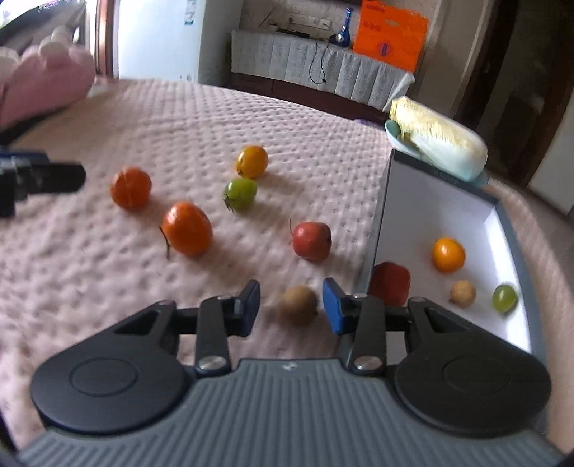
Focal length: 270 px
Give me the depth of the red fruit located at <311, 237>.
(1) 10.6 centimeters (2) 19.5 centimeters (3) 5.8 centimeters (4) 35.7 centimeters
(2)
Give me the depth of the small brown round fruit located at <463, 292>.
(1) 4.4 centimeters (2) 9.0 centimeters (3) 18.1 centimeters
(3)
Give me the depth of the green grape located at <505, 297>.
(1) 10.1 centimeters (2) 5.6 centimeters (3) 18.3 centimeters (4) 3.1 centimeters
(3)
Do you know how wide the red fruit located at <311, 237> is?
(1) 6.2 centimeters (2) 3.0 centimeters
(2)
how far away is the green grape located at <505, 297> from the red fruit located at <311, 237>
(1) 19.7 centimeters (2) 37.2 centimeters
(1)
